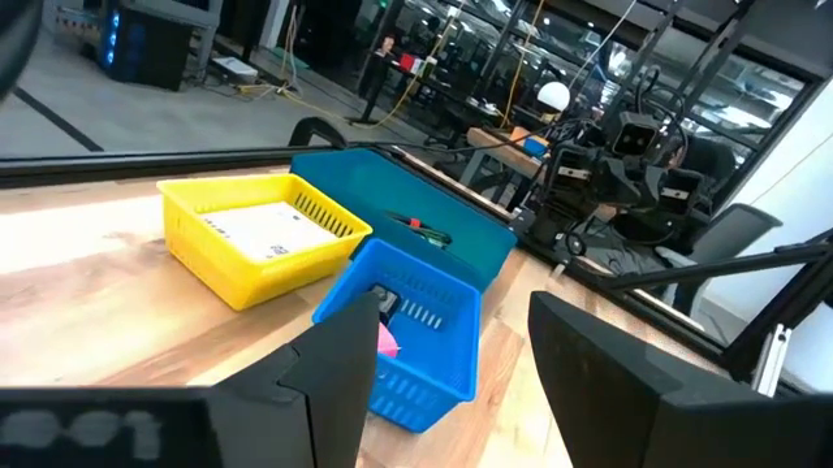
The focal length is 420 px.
Prompt: you need to point at the blue bin at 426,378 - up or down in your camera picture?
Response: Down, in the image.

Prompt: Determine the axial distance between the fingertips and the blue bin at 426,378.
Response: 4.7 in from the fingertips.

